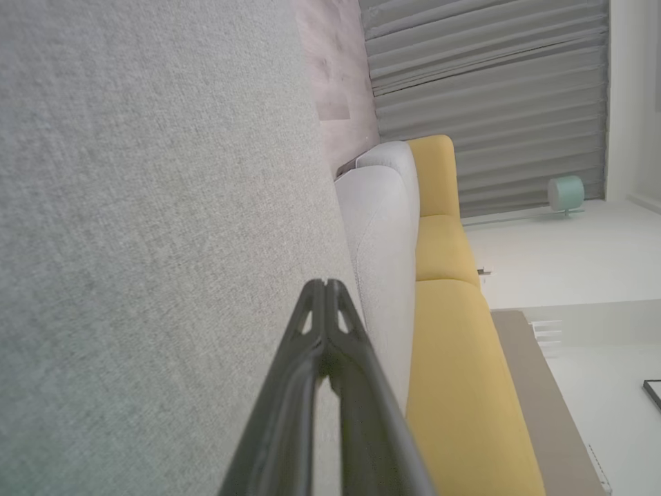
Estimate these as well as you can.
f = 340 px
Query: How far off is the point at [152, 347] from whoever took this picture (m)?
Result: 0.124
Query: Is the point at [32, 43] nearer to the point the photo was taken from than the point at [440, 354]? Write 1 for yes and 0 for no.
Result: 1
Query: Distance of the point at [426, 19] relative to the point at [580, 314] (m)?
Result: 2.757
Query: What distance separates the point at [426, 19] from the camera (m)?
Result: 3.079
